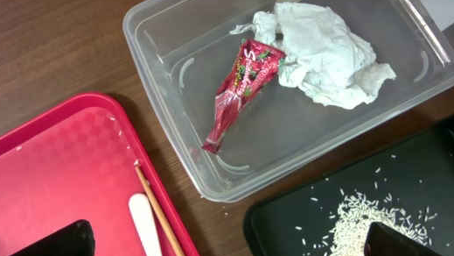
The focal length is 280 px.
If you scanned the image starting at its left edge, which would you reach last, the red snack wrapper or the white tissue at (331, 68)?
the white tissue
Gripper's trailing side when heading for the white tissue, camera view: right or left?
left
